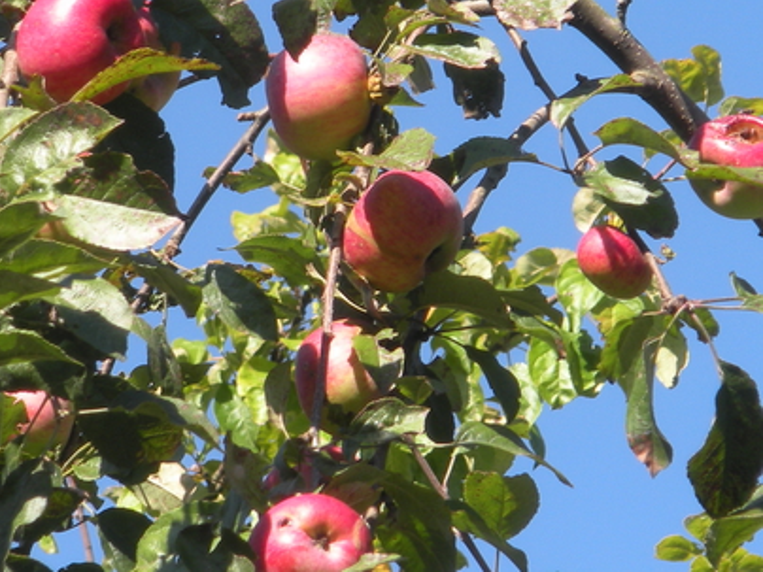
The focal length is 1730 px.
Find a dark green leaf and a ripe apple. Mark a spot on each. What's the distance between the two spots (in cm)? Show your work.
Dark green leaf: pixel (635, 197), depth ≈ 106.3 cm
Ripe apple: pixel (78, 34), depth ≈ 101.3 cm
Gap in the image plane ≈ 34.8 cm
Depth gap = 106.3 - 101.3 = 5.0 cm
Distance = √(gap in the image plane² + depth gap²) = √(34.8² + 5.0²) = 35.2 cm
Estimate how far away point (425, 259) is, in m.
1.069
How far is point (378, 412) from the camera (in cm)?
94.5
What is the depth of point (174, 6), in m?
1.078
